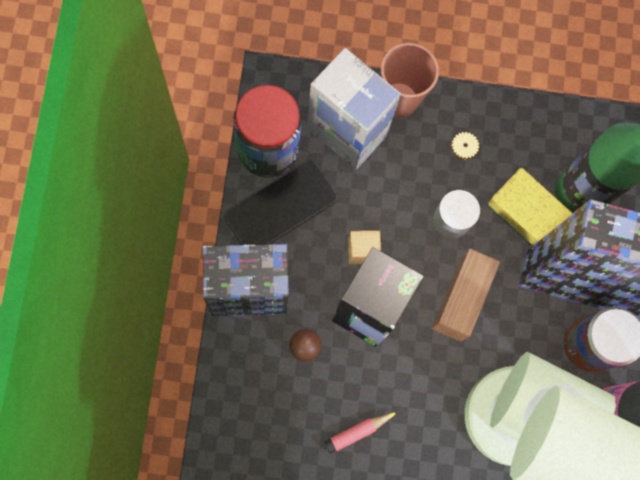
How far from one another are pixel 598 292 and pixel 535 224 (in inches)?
5.11

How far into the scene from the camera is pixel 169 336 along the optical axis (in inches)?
74.14

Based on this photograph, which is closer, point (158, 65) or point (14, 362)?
point (14, 362)

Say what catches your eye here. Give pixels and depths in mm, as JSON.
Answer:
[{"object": "phone", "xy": [281, 205], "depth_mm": 1301}, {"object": "ball", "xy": [305, 345], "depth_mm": 1226}]

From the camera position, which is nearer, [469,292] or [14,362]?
[14,362]

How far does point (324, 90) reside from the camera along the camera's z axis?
116.9 centimetres

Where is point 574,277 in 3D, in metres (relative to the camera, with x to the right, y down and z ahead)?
(0.318, 0.047, 1.174)

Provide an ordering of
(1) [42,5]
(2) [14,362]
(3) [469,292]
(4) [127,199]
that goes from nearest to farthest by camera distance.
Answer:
(2) [14,362] → (3) [469,292] → (4) [127,199] → (1) [42,5]

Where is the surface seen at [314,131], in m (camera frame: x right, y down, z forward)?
(-0.008, -0.153, 1.320)

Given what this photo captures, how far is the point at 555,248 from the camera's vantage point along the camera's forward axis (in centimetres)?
114.7

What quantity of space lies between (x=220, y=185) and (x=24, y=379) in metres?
1.052

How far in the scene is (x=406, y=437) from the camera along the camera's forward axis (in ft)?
4.095

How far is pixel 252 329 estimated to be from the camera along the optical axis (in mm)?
1270

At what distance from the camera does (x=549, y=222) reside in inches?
50.51

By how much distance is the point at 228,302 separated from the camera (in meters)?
1.158

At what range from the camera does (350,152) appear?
1279mm

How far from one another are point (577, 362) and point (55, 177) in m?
0.720

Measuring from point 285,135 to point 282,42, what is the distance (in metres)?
0.900
